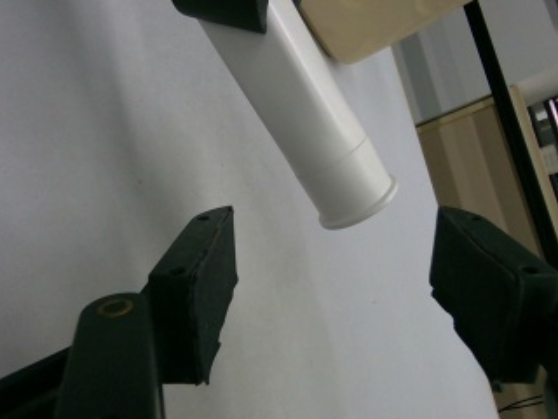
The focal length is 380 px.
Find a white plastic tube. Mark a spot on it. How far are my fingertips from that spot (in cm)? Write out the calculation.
Where the fingertips would meet: at (332, 231), depth ≈ 11.2 cm
White plastic tube: at (276, 65), depth ≈ 9.3 cm
Forward = object depth − fingertip depth = 9.3 − 11.2 = -1.9 cm
Right of the fingertips ≈ -1.5 cm
Down from the fingertips ≈ -4.2 cm
Total distance = √(forward² + right² + down²) = √((-1.9)² + (-1.5)² + (-4.2)²) = 4.8 cm
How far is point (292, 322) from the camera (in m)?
0.169
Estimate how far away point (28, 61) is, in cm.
10.6
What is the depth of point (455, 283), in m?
0.088
